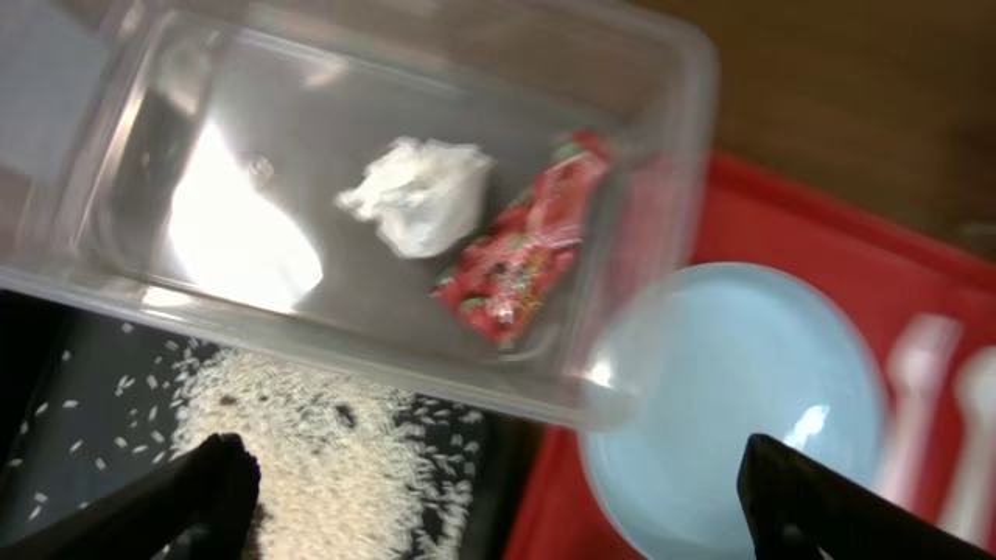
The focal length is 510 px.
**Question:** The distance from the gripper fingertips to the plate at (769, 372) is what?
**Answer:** About 280 millimetres.

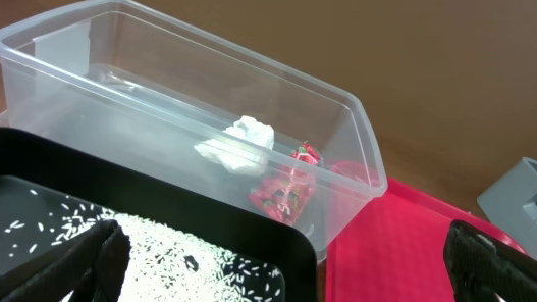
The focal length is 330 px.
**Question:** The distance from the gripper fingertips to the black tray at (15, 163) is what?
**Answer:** About 264 millimetres.

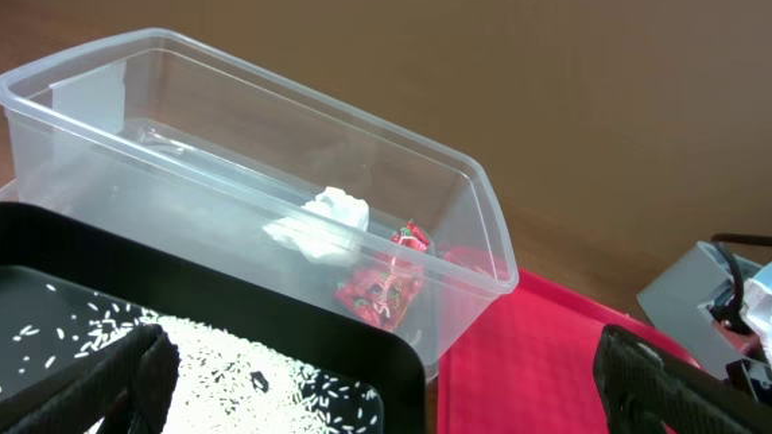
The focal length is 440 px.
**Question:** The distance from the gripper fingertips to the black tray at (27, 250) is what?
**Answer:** About 264 millimetres.

